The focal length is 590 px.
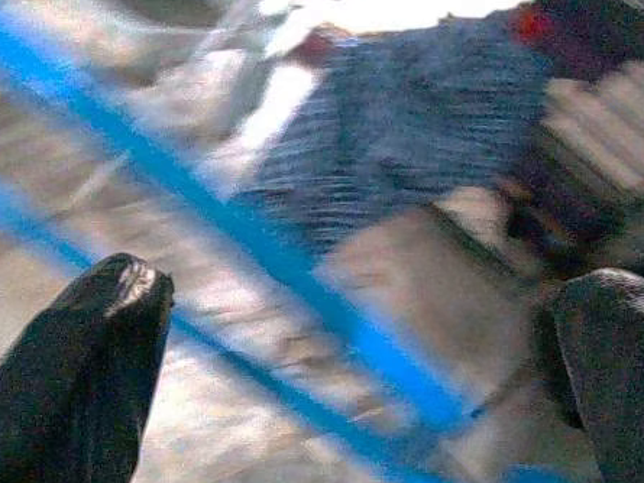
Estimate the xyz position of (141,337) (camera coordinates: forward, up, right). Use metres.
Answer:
(0.083, -0.014, -0.026)

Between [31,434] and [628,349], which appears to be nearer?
[31,434]

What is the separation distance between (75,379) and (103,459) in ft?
0.045

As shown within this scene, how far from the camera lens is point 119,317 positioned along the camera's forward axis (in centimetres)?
7.6

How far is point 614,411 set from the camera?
0.082 m

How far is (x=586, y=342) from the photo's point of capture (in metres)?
0.090

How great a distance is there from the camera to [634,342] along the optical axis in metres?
0.077

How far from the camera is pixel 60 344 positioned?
0.067 meters

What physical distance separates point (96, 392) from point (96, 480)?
1.1 cm

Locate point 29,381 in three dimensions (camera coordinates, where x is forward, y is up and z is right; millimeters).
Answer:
(62, -15, -31)

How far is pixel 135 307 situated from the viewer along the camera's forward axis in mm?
82

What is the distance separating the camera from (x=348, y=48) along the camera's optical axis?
0.631 metres

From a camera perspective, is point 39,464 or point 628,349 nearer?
point 39,464

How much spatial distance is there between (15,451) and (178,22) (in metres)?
1.042

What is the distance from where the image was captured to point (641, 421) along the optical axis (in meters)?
0.076

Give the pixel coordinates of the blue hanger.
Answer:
(324, 307)
